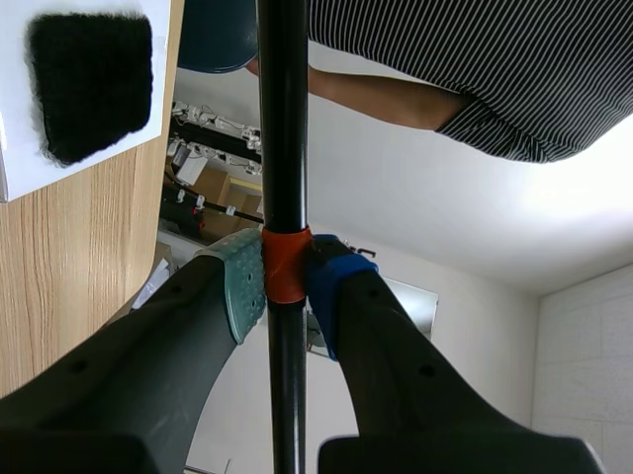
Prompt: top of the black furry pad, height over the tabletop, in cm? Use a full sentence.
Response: The top of the black furry pad is 9.2 centimeters above the tabletop.

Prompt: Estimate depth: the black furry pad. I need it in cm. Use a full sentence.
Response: Seen from the camera, the black furry pad lies at a depth of 21.1 centimeters.

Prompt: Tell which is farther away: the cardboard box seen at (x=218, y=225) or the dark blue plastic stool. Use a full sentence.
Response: Of the cardboard box seen at (x=218, y=225) and the dark blue plastic stool, the more remote from the camera is the cardboard box.

